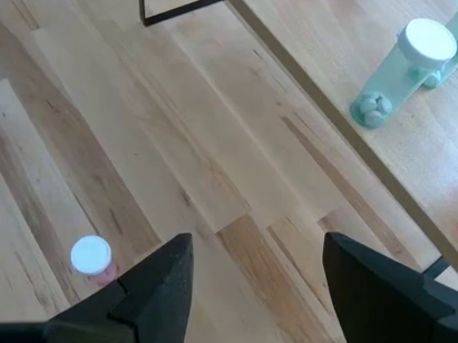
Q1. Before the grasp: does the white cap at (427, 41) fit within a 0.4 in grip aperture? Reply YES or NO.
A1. NO.

